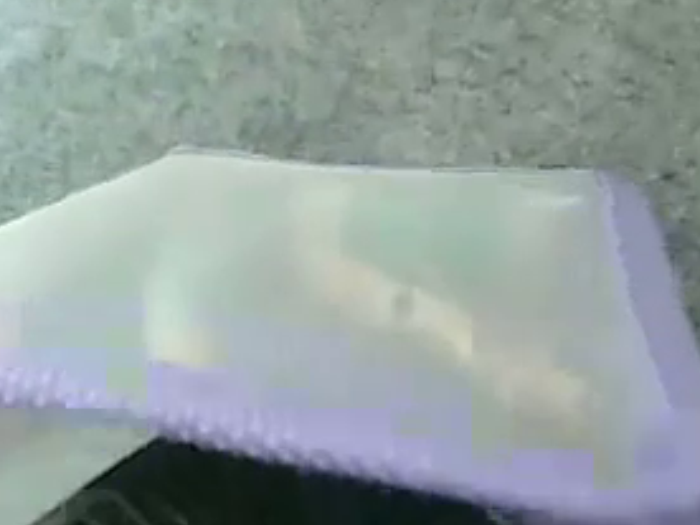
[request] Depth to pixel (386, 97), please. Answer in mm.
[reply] Approximately 318mm
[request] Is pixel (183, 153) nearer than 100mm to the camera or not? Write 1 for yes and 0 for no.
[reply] 0
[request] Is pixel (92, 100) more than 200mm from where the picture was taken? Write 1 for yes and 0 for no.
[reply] 1
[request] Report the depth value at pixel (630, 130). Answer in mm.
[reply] Approximately 301mm
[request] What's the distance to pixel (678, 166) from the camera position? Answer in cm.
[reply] Approximately 29.5cm
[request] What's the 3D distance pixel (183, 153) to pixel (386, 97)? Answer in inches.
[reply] Approximately 2.3in
